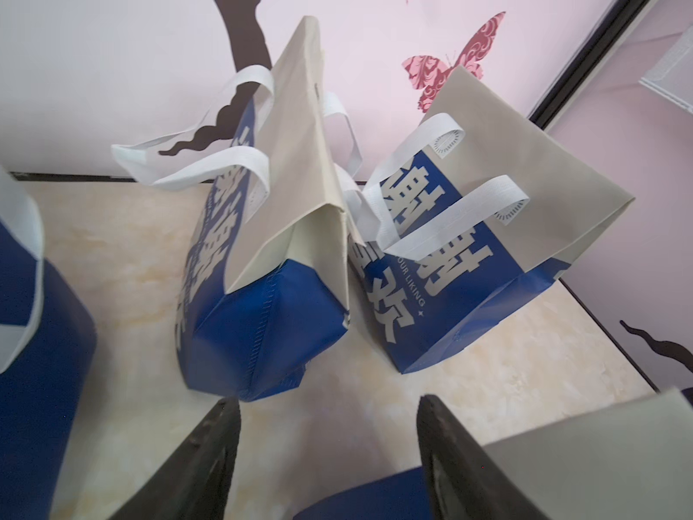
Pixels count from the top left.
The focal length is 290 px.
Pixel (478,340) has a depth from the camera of 43.6 centimeters.
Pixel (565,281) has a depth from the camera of 66.9 centimeters.
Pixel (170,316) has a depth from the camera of 30.7 centimeters.
